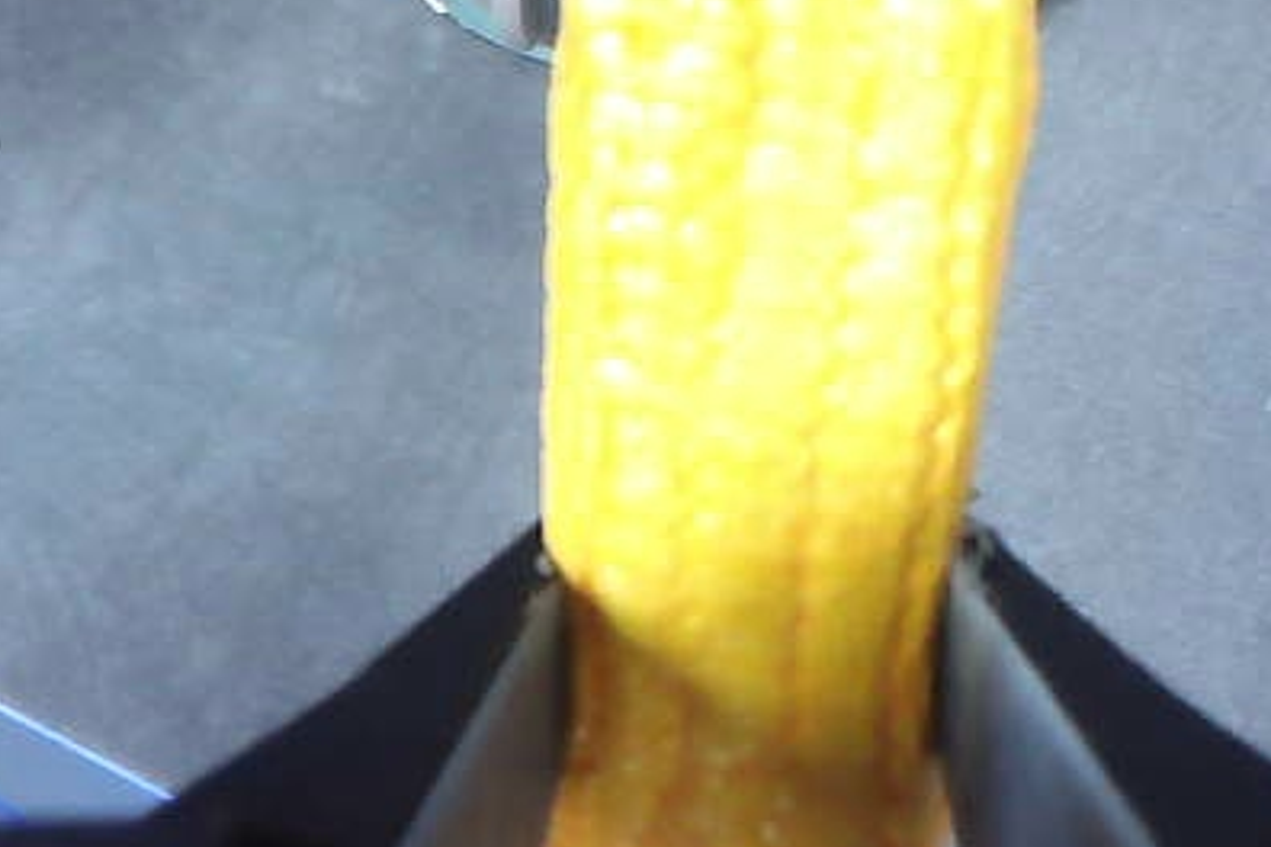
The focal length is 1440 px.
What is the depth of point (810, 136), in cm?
10.6
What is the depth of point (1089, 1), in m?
0.453
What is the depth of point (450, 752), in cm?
8.4
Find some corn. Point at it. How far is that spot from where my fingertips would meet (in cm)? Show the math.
Where the fingertips would meet: pixel (769, 556), depth: about 13.4 cm
Corn: pixel (797, 33), depth: about 10.6 cm
Forward = object depth - fingertip depth = 10.6 - 13.4 = -2.8 cm
Right of the fingertips: about 0.2 cm
Down from the fingertips: about -4.4 cm
Distance = sqrt(forward^2 + right^2 + down^2) = sqrt((-2.8)^2 + 0.2^2 + (-4.4)^2) = 5.2 cm
